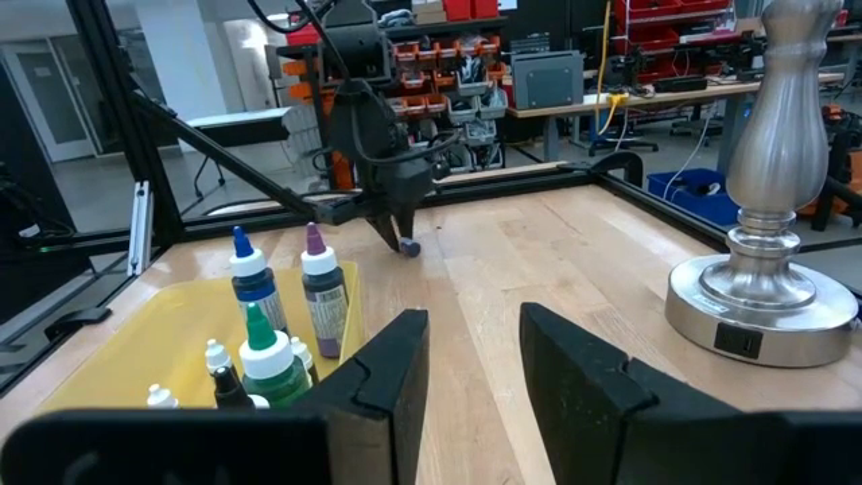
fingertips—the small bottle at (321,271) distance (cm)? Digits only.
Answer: 26.0
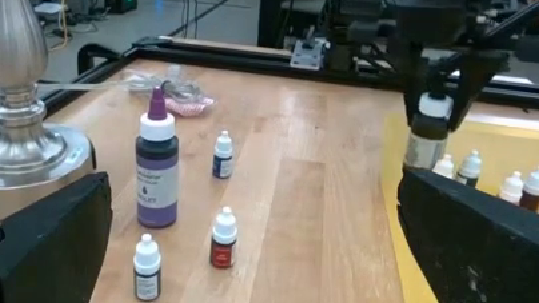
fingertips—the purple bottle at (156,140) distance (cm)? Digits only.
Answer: 22.7
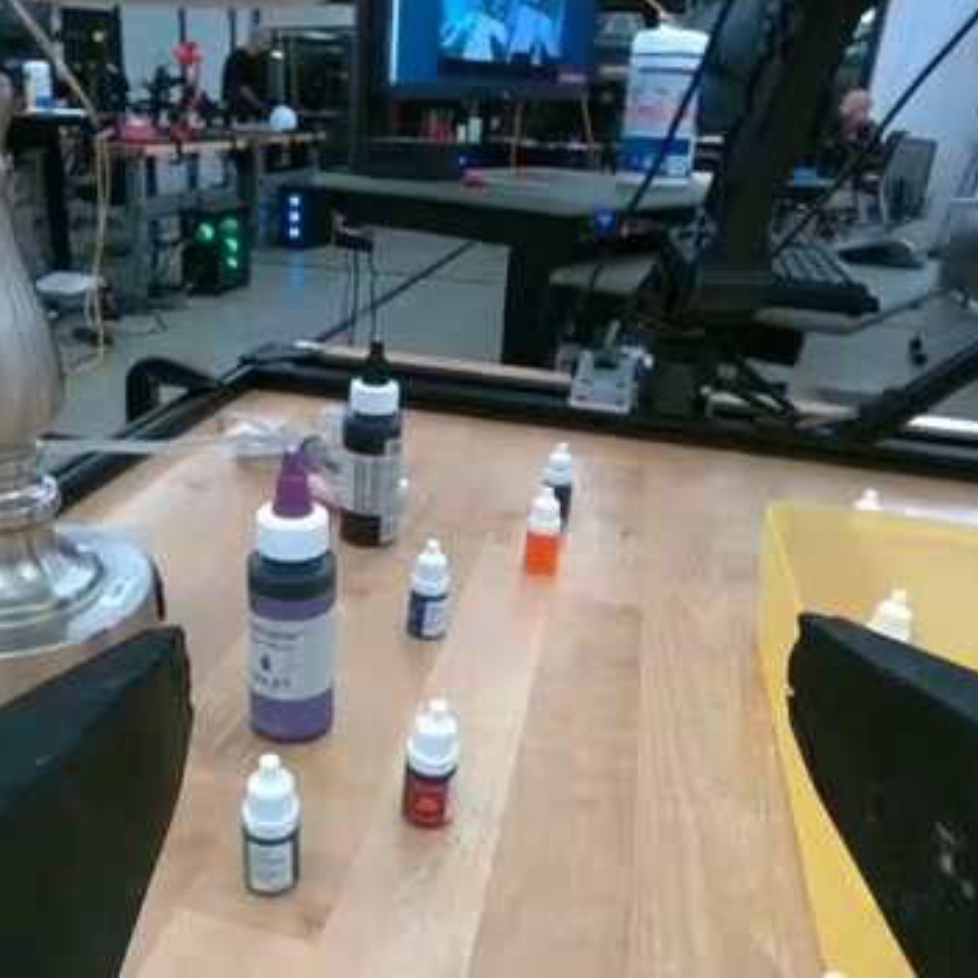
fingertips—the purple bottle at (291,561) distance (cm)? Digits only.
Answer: 22.7
